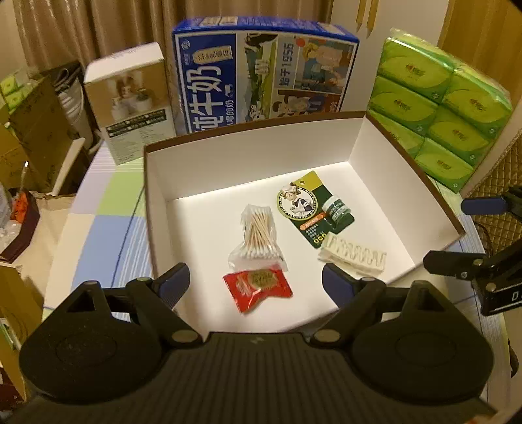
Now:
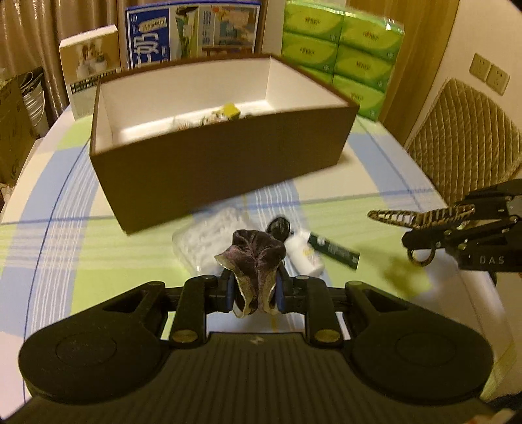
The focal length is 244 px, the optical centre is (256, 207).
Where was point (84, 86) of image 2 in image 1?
[124, 129]
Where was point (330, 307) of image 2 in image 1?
on the gripper
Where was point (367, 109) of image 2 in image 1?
[451, 180]
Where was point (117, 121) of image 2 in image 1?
[172, 191]
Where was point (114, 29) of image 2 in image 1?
[159, 57]
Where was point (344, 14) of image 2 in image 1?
[454, 71]
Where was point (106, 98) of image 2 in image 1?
[157, 168]
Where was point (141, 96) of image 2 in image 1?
[203, 165]
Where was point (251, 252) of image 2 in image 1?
out of view
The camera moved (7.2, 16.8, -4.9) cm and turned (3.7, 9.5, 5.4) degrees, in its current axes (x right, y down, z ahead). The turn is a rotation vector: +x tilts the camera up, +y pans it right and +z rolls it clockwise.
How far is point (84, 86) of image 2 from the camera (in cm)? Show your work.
In image 1: (124, 129)
Lens distortion: too large to triangulate
Estimated depth ≈ 36.9 cm
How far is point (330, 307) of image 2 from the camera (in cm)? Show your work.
In image 1: it moves with the camera, so can't triangulate
Estimated depth ≈ 7.5 cm
